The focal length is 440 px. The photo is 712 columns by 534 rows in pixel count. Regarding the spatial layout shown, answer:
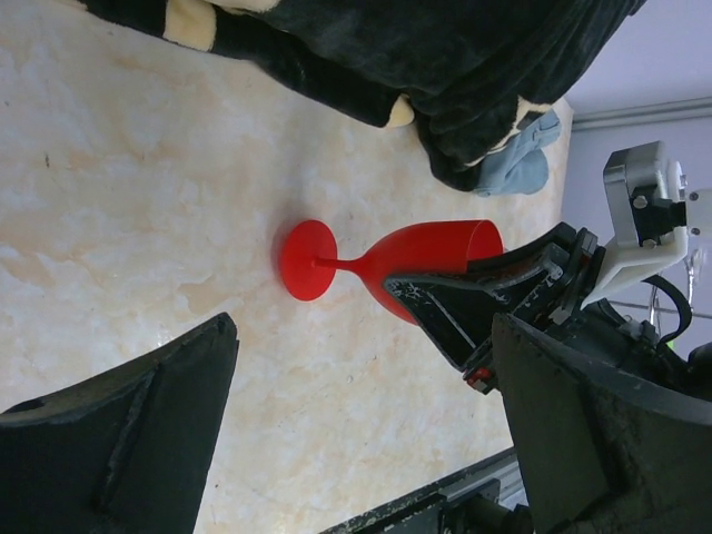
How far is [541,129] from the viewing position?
2.139 ft

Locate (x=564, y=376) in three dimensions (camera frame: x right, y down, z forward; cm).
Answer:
(4.4, 2.4, 9.3)

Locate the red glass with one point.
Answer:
[429, 258]

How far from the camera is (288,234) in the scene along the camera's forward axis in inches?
15.53

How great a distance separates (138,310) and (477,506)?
24.56 inches

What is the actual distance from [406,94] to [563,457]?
415 millimetres

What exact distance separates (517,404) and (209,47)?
1.031ft

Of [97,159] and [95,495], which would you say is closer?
[95,495]

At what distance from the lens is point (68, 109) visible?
0.861 feet

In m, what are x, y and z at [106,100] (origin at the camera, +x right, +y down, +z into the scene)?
(-0.164, -0.108, 0.277)

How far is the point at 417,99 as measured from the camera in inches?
16.96

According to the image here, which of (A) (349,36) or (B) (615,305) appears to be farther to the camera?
(B) (615,305)

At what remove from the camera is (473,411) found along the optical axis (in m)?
0.701

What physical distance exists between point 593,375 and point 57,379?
0.305 meters

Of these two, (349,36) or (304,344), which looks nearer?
(349,36)

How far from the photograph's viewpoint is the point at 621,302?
2.849ft

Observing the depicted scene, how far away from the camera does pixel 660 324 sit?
0.825 m

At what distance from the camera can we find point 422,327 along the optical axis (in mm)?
296
